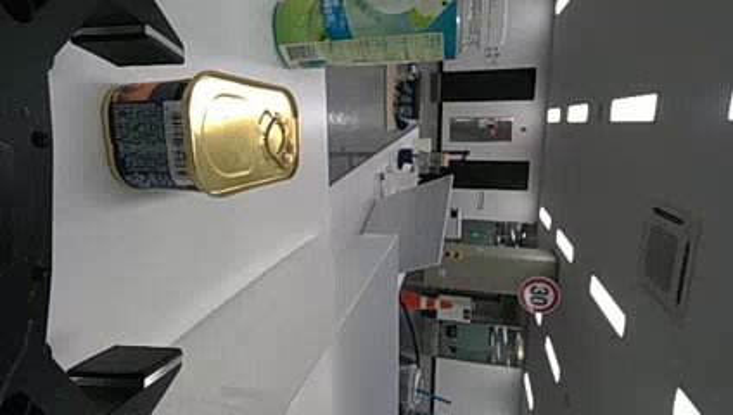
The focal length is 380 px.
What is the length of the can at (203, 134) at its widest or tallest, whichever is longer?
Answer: 4.2 in
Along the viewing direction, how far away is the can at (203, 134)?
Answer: 6.3 in
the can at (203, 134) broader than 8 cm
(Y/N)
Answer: N
